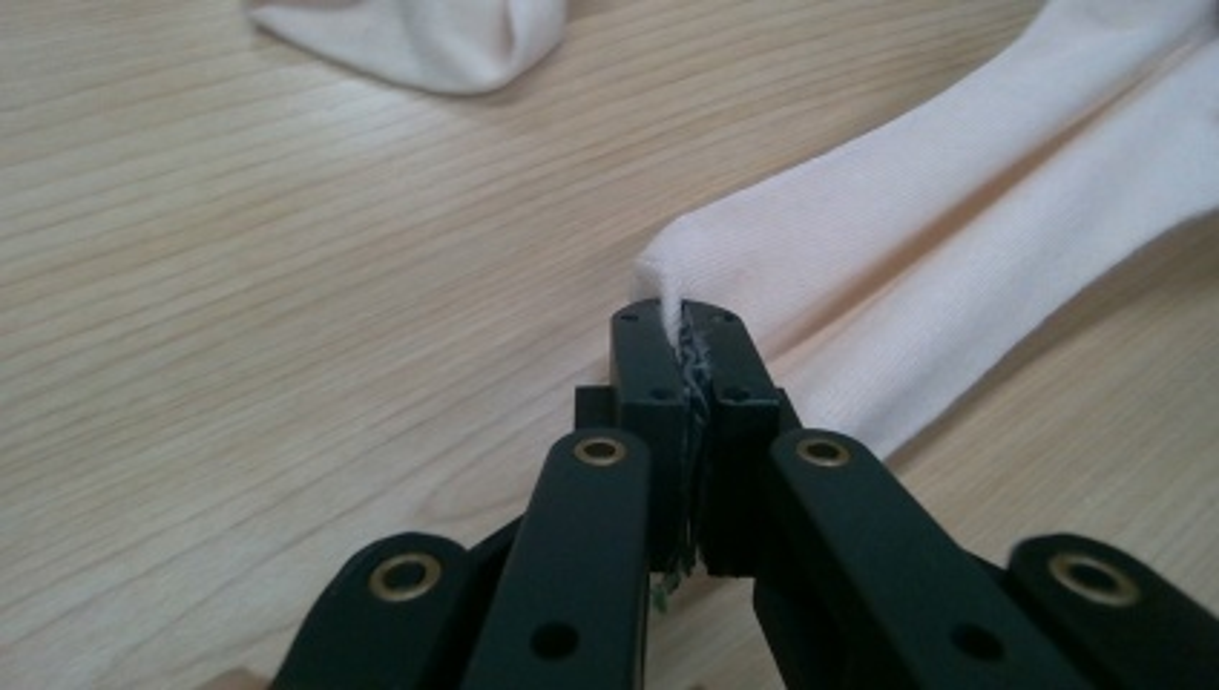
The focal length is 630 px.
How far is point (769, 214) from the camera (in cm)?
12.0
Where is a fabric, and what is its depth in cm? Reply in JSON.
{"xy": [898, 254], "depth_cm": 12.6}
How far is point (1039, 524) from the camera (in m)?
0.124
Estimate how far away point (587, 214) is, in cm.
14.5
